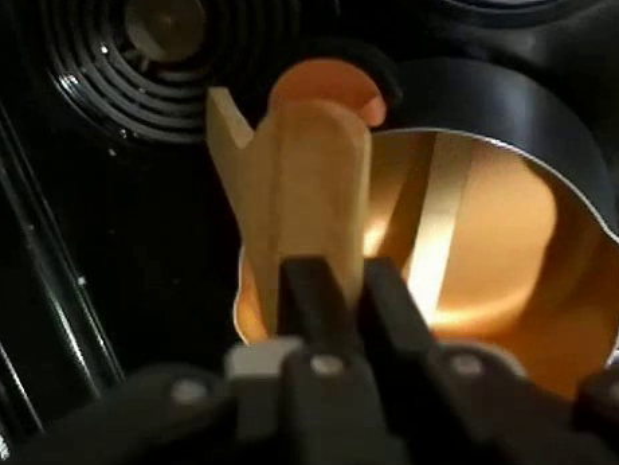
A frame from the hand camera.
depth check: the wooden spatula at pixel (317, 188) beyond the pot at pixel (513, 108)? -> no
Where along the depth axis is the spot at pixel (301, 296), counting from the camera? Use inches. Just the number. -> 6.1
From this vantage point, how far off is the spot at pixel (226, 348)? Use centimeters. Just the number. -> 81.0
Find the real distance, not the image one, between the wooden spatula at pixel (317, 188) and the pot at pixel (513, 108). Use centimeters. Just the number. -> 43.9
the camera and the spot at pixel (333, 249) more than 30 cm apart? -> no
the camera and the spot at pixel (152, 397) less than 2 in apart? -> no
